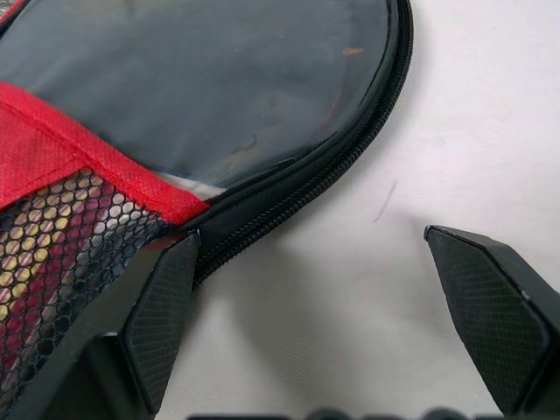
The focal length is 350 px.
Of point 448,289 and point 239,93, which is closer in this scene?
point 448,289

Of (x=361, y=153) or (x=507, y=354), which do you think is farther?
(x=361, y=153)

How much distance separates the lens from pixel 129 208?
0.358ft

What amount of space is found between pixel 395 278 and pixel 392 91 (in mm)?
66

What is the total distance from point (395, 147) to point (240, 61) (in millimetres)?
69

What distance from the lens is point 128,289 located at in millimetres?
67

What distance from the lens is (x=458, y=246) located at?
0.085m

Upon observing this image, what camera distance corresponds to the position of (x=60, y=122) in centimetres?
12.7

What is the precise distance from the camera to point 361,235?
0.375 feet

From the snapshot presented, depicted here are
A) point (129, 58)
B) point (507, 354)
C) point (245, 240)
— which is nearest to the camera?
point (507, 354)

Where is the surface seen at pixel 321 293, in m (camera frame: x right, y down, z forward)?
(0.015, 0.027, 0.110)

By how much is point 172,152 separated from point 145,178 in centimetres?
1.7

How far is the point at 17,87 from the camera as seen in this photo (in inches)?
5.90

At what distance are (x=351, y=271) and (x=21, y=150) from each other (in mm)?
131

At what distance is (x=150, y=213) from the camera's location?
0.107 metres

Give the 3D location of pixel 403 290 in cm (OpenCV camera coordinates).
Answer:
(4.0, 2.5, 10.6)

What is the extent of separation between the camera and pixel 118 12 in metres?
0.165

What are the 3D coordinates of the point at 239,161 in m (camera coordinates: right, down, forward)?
(-0.012, -0.016, 0.116)

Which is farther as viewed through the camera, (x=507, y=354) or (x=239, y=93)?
(x=239, y=93)

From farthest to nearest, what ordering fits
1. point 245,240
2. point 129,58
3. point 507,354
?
point 129,58 → point 245,240 → point 507,354

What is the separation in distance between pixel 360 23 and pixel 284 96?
0.047 meters

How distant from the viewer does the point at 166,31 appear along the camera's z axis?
15.3 cm

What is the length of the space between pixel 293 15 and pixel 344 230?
96 mm
